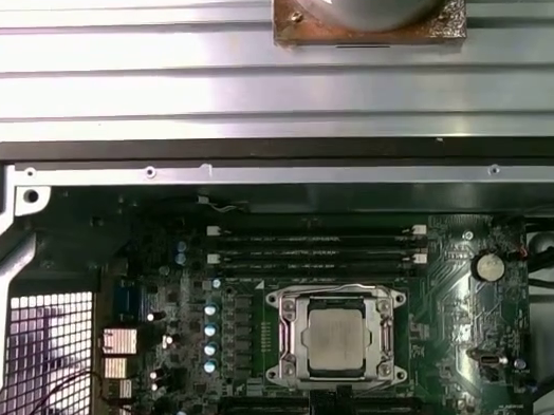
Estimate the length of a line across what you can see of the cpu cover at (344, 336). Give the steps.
Physical size ≈ 8.3 cm
Edge pixels: (279, 337), (394, 336)
Apparent size = √((394 − 279)² + (337 − 336)²) = 115 px
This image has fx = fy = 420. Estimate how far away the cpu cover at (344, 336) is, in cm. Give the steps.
Depth = focal length × physical size ÷ apparent size = 420 × 8.3 ÷ 115 = 30.3 cm
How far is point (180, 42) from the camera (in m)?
0.347
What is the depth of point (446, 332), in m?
0.308
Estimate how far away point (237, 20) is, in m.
0.347
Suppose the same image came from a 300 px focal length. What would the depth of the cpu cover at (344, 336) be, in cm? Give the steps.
Depth = focal length × physical size ÷ apparent size = 300 × 8.3 ÷ 115 = 21.7 cm
